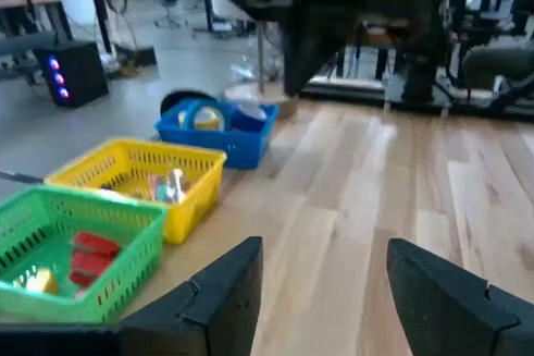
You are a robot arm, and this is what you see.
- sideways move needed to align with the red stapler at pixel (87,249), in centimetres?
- 19.9 cm left
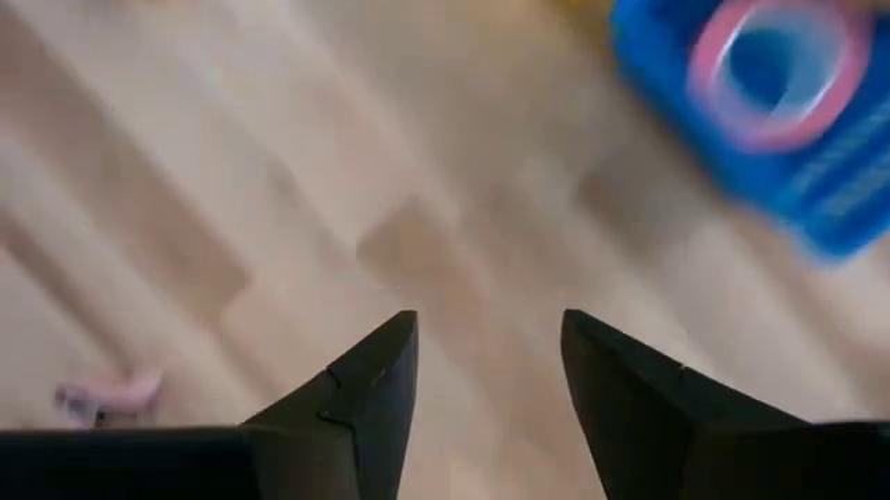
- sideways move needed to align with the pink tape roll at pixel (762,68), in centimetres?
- 10.4 cm right
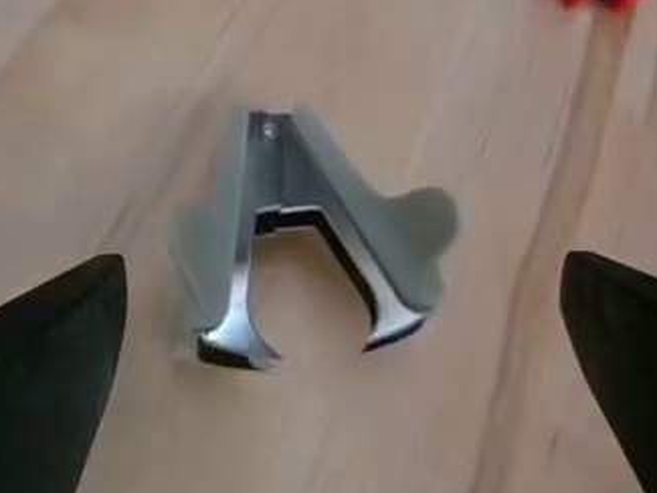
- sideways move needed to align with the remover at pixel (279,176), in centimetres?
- 1.3 cm left
